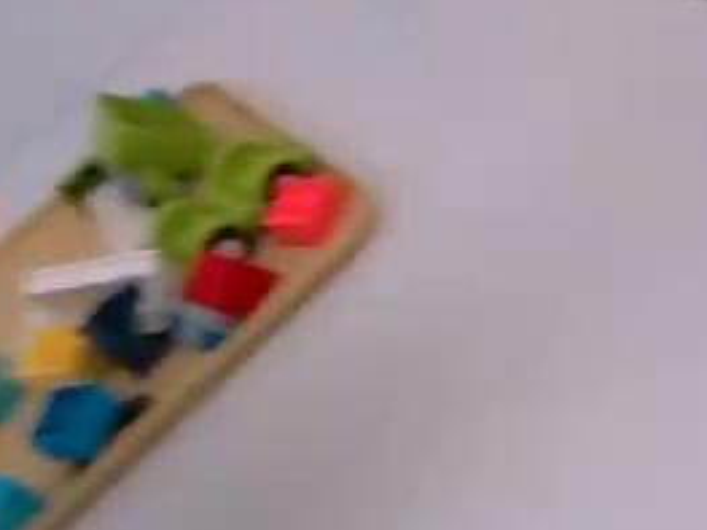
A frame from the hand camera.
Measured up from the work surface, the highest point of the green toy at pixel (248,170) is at 3 cm.
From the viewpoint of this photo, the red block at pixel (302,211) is 55 cm away.
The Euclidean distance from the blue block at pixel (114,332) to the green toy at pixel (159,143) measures 14 cm.
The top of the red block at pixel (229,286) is 3 cm above the work surface.
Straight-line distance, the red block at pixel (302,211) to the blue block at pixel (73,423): 15 cm.
